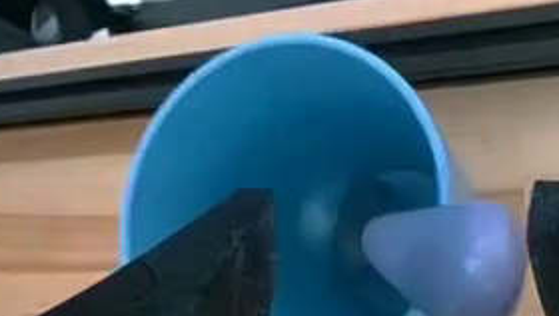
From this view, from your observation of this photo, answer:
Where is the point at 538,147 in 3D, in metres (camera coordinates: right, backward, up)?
(0.089, -0.214, 0.004)

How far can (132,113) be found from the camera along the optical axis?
0.978 feet

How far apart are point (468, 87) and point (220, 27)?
0.348 feet

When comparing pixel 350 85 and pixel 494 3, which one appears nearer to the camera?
pixel 350 85

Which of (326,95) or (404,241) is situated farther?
(326,95)

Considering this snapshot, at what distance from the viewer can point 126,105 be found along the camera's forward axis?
287 mm

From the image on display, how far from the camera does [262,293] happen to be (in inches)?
3.75

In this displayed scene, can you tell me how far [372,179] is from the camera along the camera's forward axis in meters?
0.206

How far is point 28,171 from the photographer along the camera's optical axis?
32.2 cm

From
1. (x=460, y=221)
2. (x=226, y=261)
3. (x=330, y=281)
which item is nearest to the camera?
(x=226, y=261)

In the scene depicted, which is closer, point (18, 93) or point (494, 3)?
point (494, 3)

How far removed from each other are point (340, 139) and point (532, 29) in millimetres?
77

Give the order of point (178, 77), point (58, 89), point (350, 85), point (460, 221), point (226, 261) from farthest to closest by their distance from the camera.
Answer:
point (58, 89) → point (178, 77) → point (350, 85) → point (460, 221) → point (226, 261)

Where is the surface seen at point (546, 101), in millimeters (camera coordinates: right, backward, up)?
(93, -215, 19)

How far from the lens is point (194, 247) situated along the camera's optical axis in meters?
0.081

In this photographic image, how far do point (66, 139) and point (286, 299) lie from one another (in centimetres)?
17.2

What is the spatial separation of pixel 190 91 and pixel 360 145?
0.059 meters

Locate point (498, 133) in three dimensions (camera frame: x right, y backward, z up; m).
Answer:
(0.077, -0.222, 0.009)

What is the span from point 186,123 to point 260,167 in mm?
30

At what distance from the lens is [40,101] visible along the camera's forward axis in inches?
11.98

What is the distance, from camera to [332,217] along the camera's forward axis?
208mm

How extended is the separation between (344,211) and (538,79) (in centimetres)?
8.3

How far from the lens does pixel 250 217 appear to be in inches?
3.57
